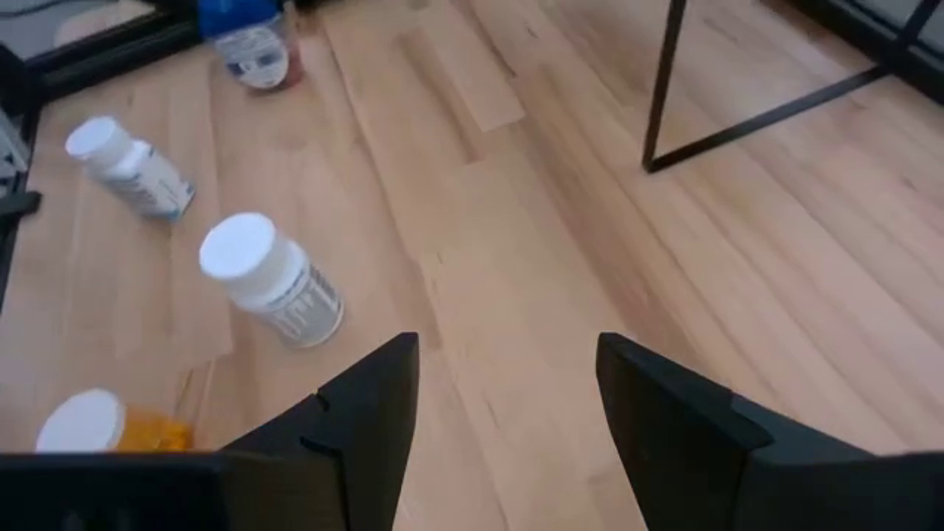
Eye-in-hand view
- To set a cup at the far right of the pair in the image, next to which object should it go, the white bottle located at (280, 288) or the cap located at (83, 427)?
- The white bottle.
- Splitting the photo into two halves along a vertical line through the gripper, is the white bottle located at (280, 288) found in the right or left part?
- Left.
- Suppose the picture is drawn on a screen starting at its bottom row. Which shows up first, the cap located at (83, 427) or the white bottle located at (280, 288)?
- The cap.
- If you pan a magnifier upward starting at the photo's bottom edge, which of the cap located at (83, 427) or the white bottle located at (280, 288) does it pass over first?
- The cap.
